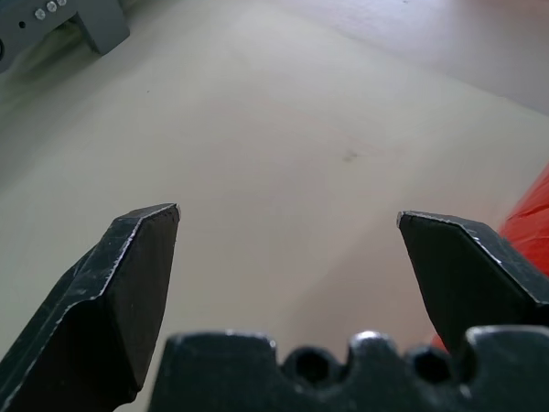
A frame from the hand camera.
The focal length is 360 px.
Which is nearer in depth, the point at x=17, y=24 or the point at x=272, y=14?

point at x=17, y=24

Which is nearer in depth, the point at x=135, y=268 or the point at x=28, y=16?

point at x=135, y=268

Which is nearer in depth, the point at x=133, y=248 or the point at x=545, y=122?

point at x=133, y=248

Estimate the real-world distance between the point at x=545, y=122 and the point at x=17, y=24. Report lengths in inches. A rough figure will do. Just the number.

13

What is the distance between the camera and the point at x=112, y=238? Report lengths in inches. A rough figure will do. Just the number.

3

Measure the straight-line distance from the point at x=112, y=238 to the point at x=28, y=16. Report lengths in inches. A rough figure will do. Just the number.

9

